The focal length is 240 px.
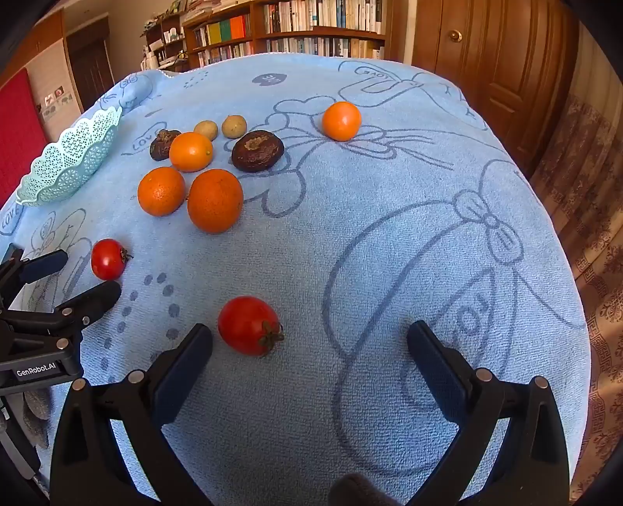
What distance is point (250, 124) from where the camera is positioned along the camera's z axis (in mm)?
229

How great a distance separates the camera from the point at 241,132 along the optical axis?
21.0 cm

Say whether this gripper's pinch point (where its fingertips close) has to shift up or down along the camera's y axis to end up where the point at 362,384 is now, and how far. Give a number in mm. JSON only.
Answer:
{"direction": "down", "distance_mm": 20}

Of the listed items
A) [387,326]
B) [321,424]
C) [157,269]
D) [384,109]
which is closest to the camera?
[321,424]

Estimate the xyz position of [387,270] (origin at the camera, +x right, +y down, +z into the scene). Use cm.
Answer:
(4.3, 0.8, 12.7)

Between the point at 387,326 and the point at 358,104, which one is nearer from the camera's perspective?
the point at 387,326

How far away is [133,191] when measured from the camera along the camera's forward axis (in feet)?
0.58

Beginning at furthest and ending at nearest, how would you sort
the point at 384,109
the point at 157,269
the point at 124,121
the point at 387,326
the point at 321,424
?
the point at 124,121 → the point at 384,109 → the point at 157,269 → the point at 387,326 → the point at 321,424

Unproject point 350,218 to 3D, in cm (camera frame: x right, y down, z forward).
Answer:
(2.6, -2.3, 14.7)

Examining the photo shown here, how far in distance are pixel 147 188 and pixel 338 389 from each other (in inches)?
6.74

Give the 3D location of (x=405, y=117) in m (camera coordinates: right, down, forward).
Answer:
(0.114, -0.165, 0.234)

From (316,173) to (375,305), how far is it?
10.8 centimetres

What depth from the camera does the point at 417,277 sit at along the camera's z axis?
12.3 centimetres

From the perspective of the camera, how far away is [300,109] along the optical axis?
241mm

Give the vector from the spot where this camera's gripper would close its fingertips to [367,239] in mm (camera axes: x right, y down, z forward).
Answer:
(33, -46, 9)

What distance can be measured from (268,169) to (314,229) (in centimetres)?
7.3

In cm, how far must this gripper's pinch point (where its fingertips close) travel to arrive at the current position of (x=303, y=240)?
4.7

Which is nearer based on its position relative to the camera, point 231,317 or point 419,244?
point 231,317

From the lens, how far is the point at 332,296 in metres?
0.12

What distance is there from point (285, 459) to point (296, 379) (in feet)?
0.13

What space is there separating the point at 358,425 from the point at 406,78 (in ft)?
1.67

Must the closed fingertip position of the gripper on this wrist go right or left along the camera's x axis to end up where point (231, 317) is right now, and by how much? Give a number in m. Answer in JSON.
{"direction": "left", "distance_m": 0.034}

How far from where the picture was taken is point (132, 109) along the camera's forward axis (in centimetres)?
32.8

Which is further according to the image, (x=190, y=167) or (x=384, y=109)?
(x=384, y=109)

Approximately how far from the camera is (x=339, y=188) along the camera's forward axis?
163 mm

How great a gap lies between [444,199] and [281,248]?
0.415ft

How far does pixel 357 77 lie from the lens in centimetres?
32.1
